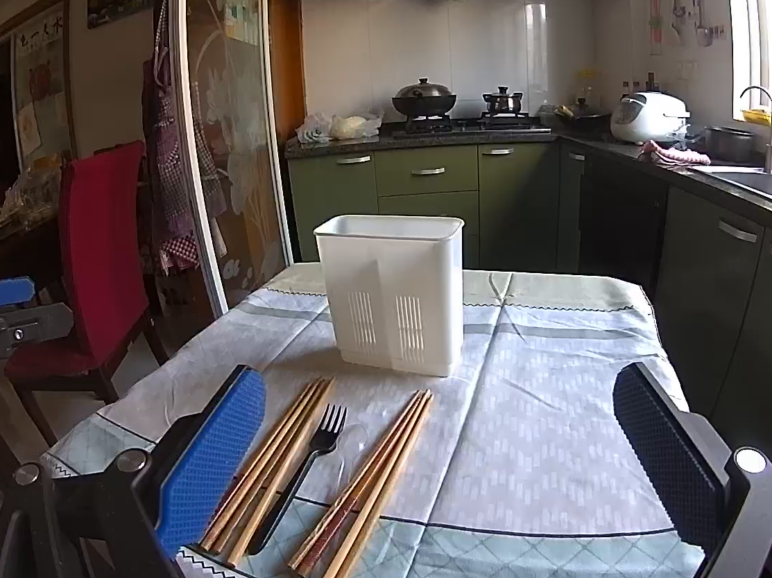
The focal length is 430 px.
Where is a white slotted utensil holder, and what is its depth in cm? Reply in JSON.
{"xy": [392, 292], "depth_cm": 41.7}
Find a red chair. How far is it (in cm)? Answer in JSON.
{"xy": [98, 268], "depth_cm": 92.5}
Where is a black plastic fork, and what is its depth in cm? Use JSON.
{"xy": [306, 469], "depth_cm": 32.3}
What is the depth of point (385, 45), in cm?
219.8
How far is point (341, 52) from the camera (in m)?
2.191
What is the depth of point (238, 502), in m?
0.280
